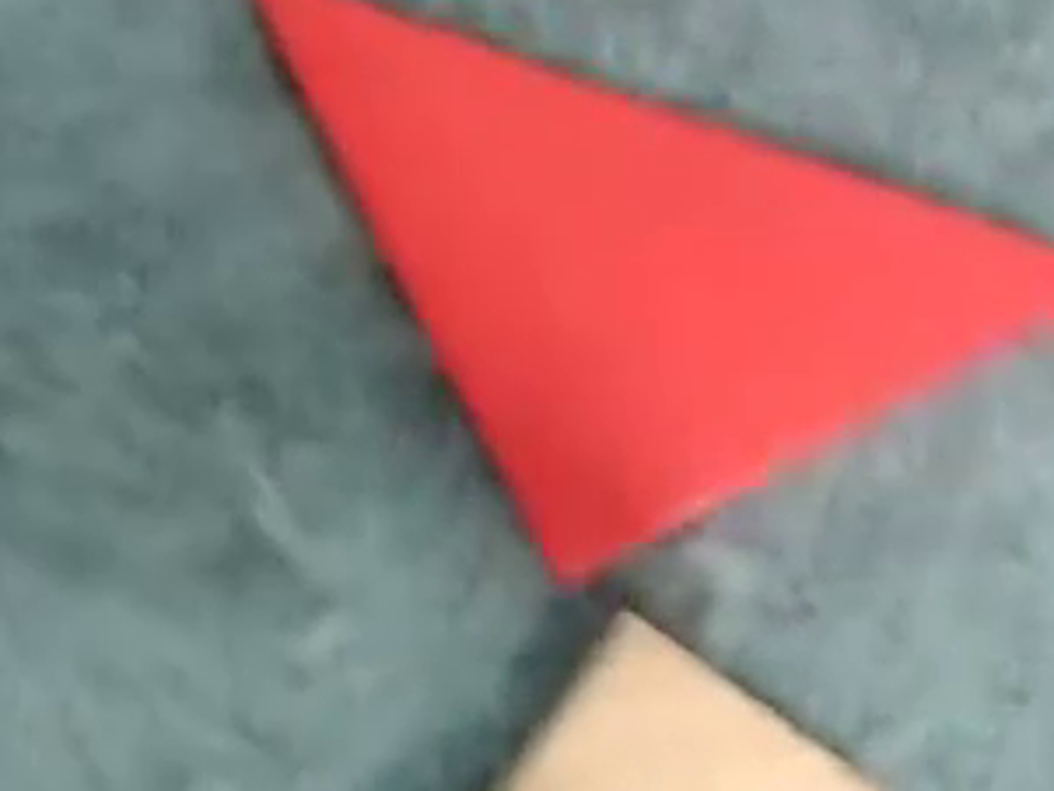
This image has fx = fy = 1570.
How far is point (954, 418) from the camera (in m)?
0.174
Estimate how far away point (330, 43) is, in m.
0.156
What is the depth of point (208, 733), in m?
0.167
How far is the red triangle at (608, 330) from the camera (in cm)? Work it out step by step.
True size ≈ 4.5 cm
Edge pixels: (534, 538), (686, 116)
Size in pixels = sqrt((686 - 534)^2 + (538 - 116)^2) = 449 px
Distance from the camera = focal length * true size / size in pixels = 1570 * 4.5 / 449 = 15.7 cm
